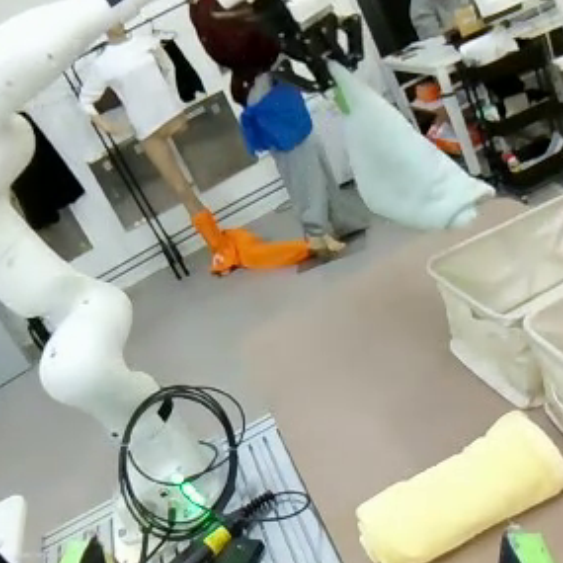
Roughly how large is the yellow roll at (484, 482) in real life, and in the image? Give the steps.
Real size: about 21.4 cm
Opposite edges: (370, 554), (549, 443)
Apparent size = sqrt((549 - 370)^2 + (554 - 443)^2) = 211 px
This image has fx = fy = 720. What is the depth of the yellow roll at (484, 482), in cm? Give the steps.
Distance from the camera = focal length * real size / apparent size = 720 * 21.4 / 211 = 73.0 cm
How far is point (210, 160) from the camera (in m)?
4.314
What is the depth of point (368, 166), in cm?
82.5
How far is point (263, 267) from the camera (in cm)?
389.5
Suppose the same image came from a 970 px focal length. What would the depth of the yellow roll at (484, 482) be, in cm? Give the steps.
Distance from the camera = focal length * real size / apparent size = 970 * 21.4 / 211 = 98.4 cm
